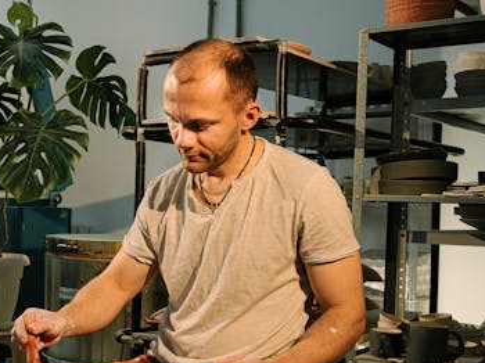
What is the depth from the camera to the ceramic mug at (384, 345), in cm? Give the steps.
Opposite edges: (369, 343), (404, 343)
Real span parallel to the image plane ≈ 10.8 cm
Span in pixels = 404 - 369 = 35 px
Focal length ≈ 750 px
Depth = focal length × real span / span in pixels = 750 × 10.8 / 35 = 231.4 cm
